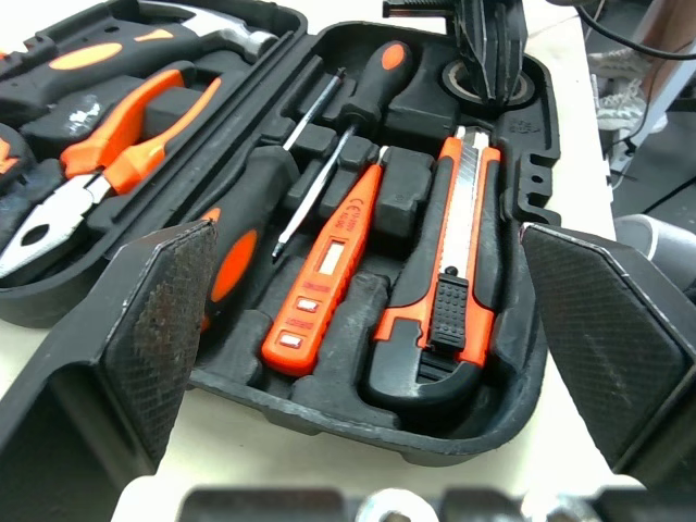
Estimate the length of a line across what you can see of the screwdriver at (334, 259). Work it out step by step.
Real size ≈ 1.8 cm
Endpoints: (312, 250), (355, 269)
Apparent size = √((355 − 312)² + (269 − 250)²) = 47 px
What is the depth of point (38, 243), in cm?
15.8
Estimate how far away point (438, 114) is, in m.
0.214
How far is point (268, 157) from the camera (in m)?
0.183
